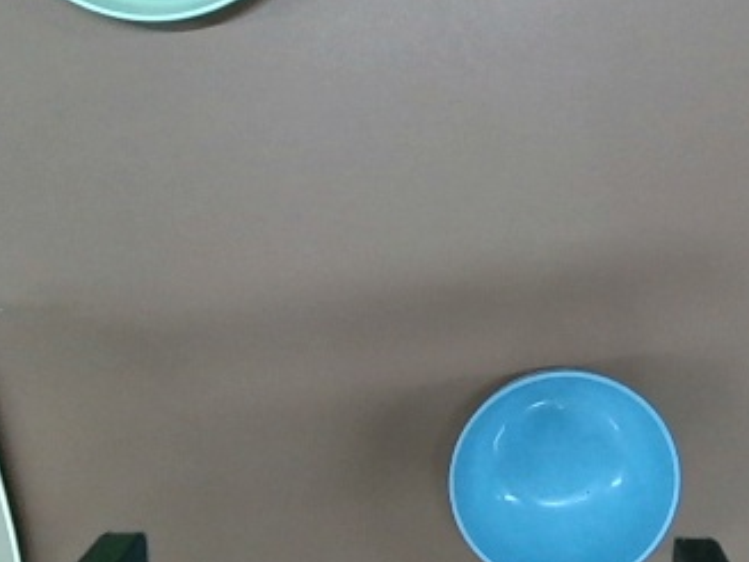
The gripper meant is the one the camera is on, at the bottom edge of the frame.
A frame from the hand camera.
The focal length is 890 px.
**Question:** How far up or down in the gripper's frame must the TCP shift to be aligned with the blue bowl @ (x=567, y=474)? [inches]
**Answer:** 5.2 inches down

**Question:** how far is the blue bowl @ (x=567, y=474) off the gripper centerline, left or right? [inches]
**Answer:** 2.8 inches to the right

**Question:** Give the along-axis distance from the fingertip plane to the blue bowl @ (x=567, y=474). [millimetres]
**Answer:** 386 millimetres

